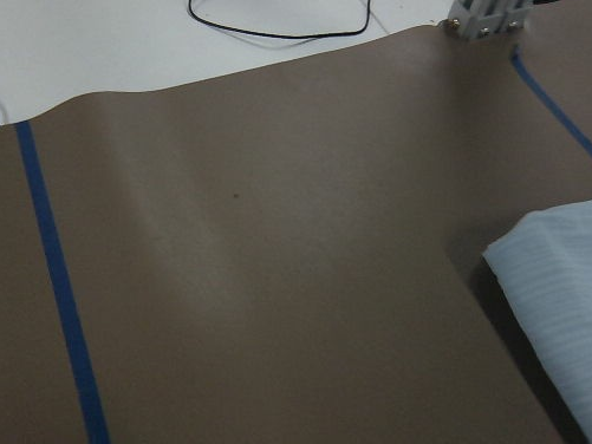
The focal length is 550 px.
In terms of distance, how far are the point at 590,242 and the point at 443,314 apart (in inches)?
5.24

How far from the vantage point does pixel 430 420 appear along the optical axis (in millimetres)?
309

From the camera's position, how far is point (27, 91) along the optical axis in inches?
21.14

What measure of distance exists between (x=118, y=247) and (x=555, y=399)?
279mm

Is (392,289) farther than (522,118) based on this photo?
No

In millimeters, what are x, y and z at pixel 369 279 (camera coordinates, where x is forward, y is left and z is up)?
(354, -47, -37)

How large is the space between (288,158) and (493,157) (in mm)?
160

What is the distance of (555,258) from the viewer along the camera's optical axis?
37.3 cm

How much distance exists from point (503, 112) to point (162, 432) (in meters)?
0.359

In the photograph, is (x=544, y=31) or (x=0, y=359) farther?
(x=544, y=31)

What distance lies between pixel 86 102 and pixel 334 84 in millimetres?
192

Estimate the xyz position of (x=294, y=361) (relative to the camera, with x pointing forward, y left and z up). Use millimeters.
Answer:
(316, 1, -81)

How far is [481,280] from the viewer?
1.198 ft

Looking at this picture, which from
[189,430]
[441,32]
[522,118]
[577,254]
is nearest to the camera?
[189,430]

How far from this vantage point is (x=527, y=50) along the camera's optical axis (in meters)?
0.510

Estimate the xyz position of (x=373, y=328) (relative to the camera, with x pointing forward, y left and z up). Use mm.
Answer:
(335, -47, -65)

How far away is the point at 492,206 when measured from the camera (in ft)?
1.319

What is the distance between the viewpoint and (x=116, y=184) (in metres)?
0.366

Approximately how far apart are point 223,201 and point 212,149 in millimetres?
46

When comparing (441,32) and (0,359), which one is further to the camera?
(441,32)

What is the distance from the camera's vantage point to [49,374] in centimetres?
29.2

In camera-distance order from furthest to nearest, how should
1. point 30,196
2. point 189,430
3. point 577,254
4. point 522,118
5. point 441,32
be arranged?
1. point 441,32
2. point 522,118
3. point 577,254
4. point 30,196
5. point 189,430

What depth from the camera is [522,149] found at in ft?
1.438
